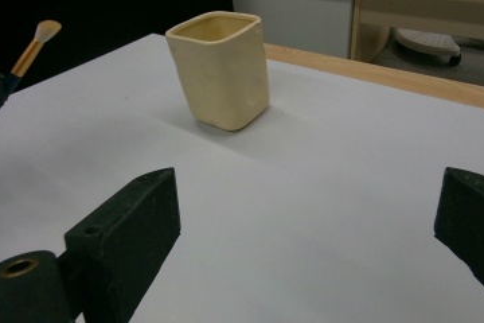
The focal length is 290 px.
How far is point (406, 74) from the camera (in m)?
0.442
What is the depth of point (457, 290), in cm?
19.6
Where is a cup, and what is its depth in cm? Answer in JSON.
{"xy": [217, 47], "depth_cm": 26.8}
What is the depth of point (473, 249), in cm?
8.2
